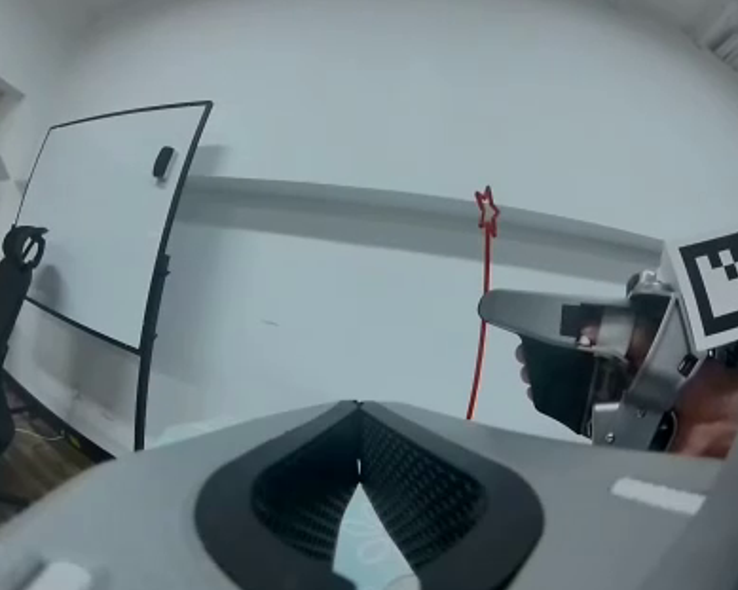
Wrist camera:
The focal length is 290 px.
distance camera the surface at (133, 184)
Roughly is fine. 81 centimeters
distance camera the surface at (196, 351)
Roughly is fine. 106 centimeters
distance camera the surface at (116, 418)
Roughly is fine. 106 centimeters
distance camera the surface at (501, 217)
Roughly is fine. 95 centimeters
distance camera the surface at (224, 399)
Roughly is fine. 104 centimeters
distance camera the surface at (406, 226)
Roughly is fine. 103 centimeters
